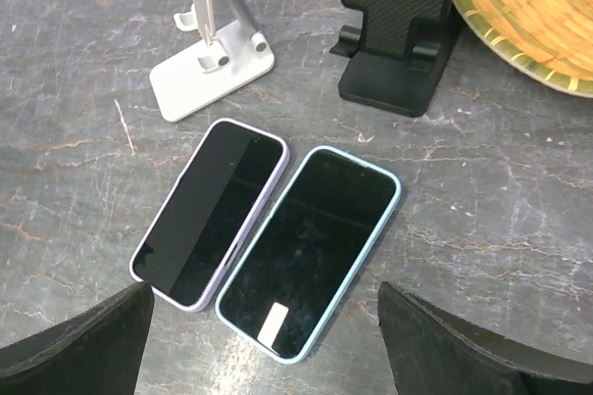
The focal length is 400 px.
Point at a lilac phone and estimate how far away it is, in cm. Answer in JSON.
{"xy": [186, 251], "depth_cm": 30.5}
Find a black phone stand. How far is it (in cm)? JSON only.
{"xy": [399, 52], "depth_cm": 26.3}
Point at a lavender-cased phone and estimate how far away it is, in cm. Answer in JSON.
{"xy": [229, 255], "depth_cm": 29.2}
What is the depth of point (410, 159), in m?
0.288
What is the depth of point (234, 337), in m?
0.289
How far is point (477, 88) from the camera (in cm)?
28.8
